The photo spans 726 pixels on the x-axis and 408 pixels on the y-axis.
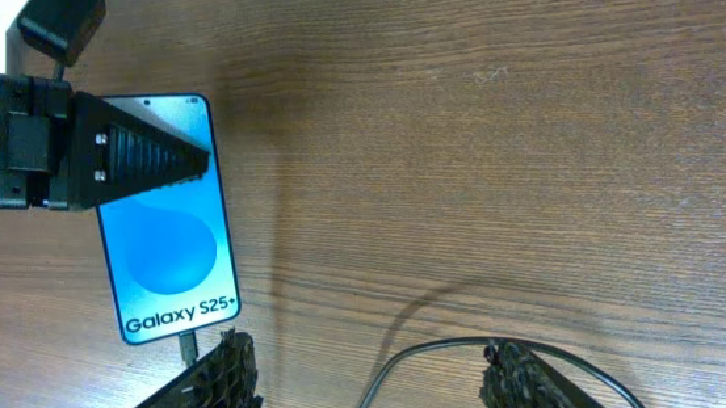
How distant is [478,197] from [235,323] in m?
0.209

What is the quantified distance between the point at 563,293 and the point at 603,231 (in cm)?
4.3

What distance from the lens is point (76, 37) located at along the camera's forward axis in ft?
0.794

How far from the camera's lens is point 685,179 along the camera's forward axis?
0.229m

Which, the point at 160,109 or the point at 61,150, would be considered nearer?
the point at 61,150

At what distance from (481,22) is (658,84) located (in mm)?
111

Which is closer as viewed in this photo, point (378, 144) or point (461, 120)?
point (461, 120)

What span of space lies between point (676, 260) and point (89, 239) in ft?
1.500

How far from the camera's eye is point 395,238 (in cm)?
29.0

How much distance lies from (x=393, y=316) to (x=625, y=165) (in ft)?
0.563

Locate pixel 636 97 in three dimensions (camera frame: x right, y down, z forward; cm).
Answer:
(15.8, -6.2, 23.9)

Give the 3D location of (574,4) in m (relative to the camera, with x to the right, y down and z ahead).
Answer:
(0.129, -0.122, 0.253)

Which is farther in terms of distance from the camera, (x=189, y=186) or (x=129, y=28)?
(x=129, y=28)

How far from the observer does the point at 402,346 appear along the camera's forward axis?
0.940ft

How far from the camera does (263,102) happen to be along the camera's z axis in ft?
1.092

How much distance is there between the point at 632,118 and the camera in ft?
0.786

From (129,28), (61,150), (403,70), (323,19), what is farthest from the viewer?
(129,28)

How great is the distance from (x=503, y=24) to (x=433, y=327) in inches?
7.93

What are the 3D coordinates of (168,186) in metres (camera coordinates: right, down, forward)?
(-0.122, -0.011, 0.272)

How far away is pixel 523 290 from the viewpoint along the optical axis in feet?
0.849

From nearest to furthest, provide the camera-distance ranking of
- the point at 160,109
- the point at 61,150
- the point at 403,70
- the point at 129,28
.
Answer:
the point at 61,150 → the point at 160,109 → the point at 403,70 → the point at 129,28

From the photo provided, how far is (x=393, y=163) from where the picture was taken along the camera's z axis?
0.960 ft

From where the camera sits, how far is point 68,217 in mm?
410
